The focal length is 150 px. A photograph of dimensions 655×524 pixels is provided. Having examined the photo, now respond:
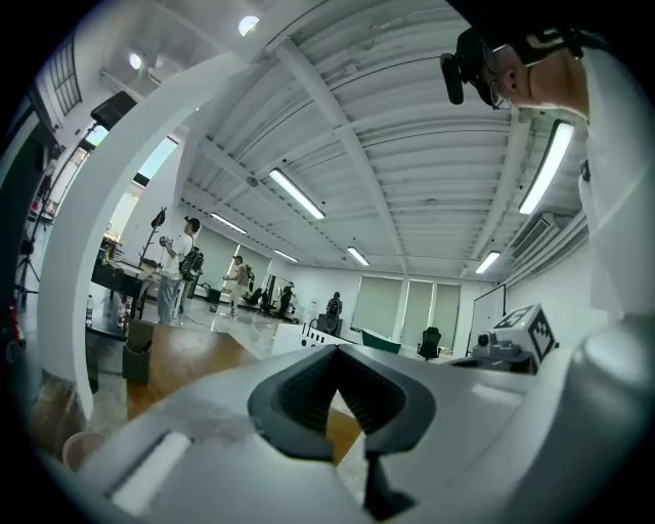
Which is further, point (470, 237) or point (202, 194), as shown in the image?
point (202, 194)

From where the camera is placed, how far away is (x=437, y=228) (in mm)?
2549

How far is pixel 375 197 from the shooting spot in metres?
1.98

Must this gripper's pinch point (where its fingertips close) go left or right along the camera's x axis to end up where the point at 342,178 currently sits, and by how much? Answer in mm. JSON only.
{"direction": "right", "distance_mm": 148}

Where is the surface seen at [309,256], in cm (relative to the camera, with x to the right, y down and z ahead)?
(-75.0, -32.6, 522.0)

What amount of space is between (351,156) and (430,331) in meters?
4.39

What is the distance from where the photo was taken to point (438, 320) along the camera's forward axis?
3.84 metres

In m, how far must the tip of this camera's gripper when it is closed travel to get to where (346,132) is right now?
1.80

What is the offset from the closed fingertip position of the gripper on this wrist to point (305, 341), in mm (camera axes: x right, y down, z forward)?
(-416, 1126, 2148)

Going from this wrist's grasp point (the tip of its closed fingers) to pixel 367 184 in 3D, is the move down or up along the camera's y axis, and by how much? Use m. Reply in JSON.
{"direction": "up", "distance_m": 1.084}

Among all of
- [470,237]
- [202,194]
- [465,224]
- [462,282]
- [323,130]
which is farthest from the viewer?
[462,282]

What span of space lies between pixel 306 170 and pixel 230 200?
2360mm

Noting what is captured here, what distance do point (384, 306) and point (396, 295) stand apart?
1.700ft

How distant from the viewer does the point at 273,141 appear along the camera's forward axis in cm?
164.4

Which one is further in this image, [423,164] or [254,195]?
[254,195]

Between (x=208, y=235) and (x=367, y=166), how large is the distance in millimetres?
4974

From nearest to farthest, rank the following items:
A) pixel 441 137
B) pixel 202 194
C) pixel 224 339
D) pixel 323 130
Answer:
pixel 224 339 → pixel 441 137 → pixel 323 130 → pixel 202 194

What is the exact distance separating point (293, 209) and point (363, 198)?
149.9 centimetres

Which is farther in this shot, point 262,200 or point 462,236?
point 262,200

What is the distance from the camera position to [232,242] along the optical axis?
4549 millimetres

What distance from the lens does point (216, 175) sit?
2.43 m

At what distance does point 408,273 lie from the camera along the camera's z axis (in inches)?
179.94

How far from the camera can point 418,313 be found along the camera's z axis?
13.738 feet

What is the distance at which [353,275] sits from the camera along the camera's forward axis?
16.524ft

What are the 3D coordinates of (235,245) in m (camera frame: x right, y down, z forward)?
(-3.148, -0.688, 4.593)

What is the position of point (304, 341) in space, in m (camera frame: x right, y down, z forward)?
(-0.426, 1.184, 2.266)

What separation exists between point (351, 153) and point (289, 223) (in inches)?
103.70
